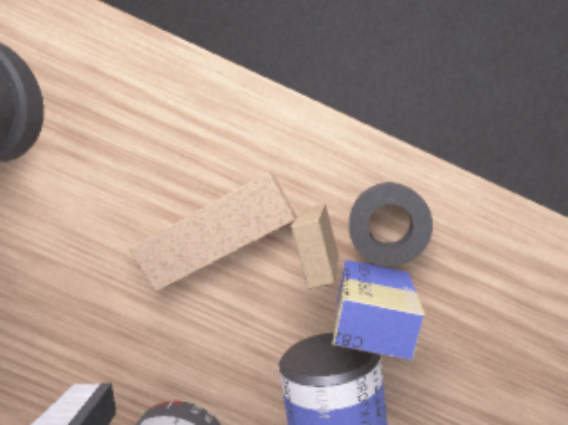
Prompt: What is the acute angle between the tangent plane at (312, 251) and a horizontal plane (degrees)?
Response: 0 degrees.

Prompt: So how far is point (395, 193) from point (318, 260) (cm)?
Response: 7.9 cm.

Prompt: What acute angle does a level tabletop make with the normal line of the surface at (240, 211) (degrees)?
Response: 90 degrees.

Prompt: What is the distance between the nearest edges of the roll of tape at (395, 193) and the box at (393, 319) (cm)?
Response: 0.6 cm.

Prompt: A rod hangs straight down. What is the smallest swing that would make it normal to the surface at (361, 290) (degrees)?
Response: 90 degrees.

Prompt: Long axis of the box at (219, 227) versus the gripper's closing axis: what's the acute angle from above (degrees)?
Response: 29 degrees.

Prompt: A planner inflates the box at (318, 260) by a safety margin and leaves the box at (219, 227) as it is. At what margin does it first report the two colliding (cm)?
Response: 0.6 cm.

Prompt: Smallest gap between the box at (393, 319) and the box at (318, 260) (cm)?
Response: 0.6 cm.

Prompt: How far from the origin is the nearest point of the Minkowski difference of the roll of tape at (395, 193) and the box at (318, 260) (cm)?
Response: 1.3 cm.

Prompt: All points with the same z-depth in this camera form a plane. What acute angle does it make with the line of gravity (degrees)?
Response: 77 degrees.

